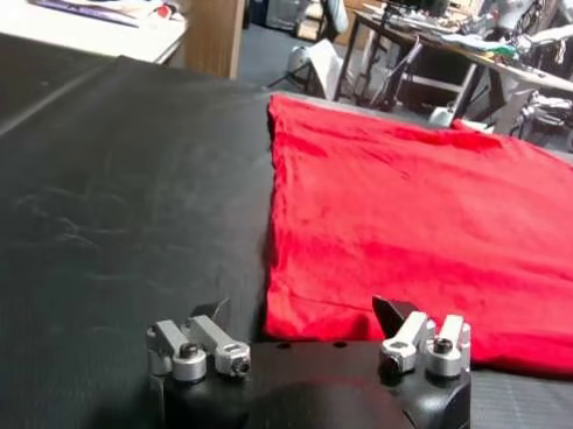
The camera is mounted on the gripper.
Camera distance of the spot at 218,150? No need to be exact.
0.39 m
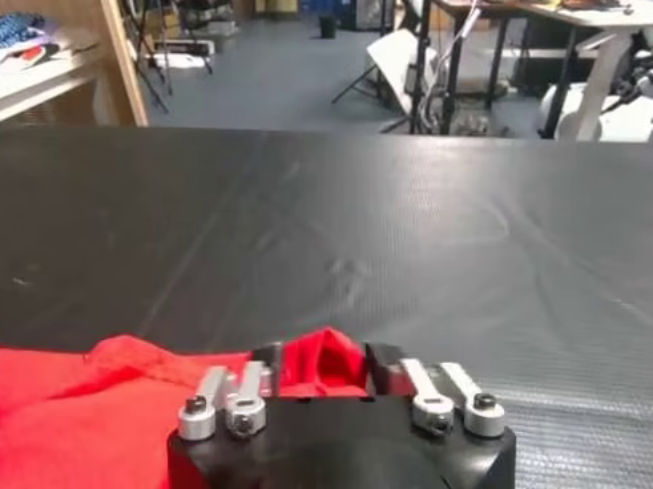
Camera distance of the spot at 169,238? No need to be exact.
0.34 m
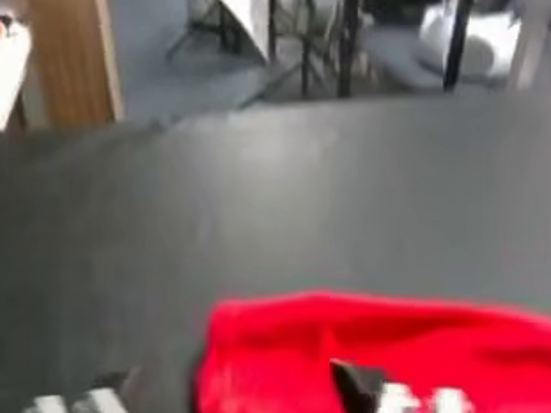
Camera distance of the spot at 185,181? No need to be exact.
0.51 m
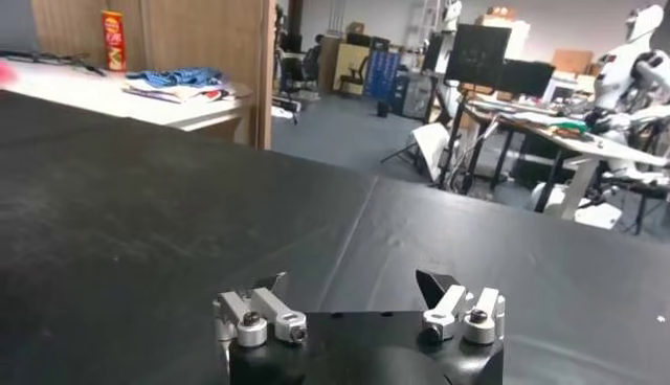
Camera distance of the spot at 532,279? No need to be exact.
0.40 m
